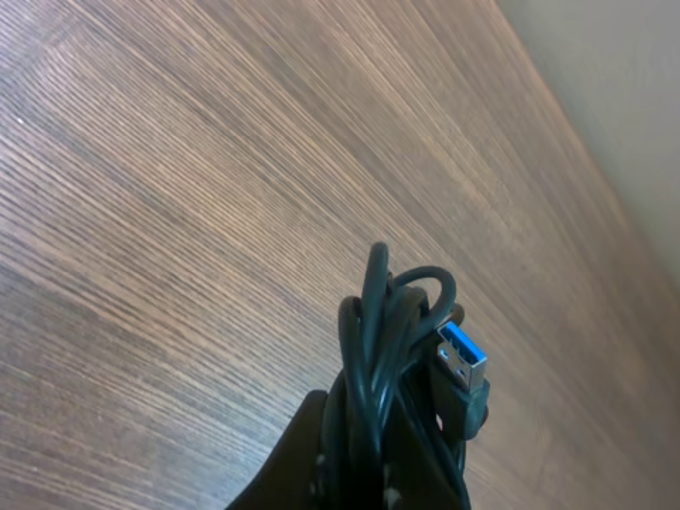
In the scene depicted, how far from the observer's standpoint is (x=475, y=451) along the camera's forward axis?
332 mm

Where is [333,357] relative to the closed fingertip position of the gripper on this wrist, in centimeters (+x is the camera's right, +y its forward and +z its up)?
(-0.6, 17.0, -2.5)

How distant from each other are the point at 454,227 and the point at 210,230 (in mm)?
185

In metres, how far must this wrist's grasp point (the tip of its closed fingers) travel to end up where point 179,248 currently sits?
0.15

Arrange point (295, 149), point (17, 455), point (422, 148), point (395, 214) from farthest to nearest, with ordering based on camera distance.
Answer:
point (422, 148) → point (395, 214) → point (295, 149) → point (17, 455)

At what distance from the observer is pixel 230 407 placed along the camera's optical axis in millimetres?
226

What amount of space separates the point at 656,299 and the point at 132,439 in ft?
1.99

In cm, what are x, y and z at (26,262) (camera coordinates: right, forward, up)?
(-12.3, 18.2, -0.3)

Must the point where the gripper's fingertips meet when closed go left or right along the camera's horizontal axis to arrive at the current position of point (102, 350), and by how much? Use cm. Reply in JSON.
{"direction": "left", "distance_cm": 10.2}

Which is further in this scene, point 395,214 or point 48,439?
point 395,214

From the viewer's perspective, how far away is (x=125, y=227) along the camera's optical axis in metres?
0.20

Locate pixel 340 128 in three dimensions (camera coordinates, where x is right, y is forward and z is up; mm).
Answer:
(1, 281, 77)

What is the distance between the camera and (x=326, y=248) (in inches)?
10.54

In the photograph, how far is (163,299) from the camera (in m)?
0.21

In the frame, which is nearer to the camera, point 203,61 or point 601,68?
point 203,61

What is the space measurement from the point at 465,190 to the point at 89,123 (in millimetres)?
253

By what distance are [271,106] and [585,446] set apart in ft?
1.37

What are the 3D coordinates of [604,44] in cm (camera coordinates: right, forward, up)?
(23.3, 39.4, 18.6)

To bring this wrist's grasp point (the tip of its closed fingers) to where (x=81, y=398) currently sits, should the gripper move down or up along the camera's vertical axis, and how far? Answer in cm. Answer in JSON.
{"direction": "down", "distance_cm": 2.5}

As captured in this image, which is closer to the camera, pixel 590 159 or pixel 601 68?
pixel 601 68

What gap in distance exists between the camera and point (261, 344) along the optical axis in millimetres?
239

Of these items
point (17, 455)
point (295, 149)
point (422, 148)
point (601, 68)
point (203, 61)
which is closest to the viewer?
point (17, 455)

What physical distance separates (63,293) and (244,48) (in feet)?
0.50

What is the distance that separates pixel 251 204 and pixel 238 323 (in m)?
0.06

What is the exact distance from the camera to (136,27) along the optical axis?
214 millimetres

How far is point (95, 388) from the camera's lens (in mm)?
193

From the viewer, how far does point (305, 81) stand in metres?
0.27
